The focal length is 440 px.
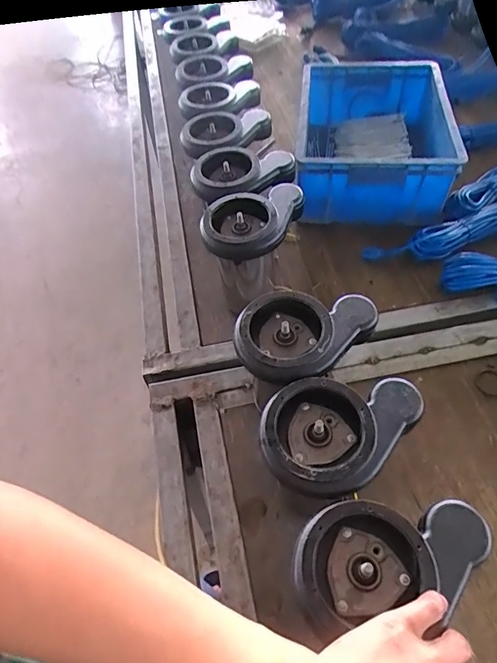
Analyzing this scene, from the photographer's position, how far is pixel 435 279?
808 millimetres

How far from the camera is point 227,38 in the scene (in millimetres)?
1128

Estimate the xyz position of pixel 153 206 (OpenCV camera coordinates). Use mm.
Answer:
(-215, -283, 983)

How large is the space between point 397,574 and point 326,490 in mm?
88

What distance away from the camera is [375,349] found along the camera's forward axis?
711 mm

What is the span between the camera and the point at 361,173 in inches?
32.30

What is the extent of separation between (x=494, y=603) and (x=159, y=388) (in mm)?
511

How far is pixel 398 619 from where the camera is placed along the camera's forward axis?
29.7 cm

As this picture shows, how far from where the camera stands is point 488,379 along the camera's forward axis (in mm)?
670

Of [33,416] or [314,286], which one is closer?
[314,286]

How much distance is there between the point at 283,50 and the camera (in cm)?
152.1

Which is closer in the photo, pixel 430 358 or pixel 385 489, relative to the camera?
pixel 385 489

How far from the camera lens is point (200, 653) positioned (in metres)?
0.233

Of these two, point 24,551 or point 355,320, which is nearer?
point 24,551

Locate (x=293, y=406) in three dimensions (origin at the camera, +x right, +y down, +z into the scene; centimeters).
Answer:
(4.9, 8.2, 47.3)

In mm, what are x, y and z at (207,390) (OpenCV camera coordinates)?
(-64, 92, 683)

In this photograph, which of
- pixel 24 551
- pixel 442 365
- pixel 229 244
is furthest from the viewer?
pixel 442 365

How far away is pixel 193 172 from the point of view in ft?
2.464

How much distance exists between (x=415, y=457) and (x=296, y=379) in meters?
0.243

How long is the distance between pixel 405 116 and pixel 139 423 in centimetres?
129.9

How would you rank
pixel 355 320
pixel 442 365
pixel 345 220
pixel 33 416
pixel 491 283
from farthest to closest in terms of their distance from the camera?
1. pixel 33 416
2. pixel 345 220
3. pixel 491 283
4. pixel 442 365
5. pixel 355 320

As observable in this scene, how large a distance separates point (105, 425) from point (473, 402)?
1.376m

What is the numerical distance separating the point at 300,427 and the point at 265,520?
0.581 feet
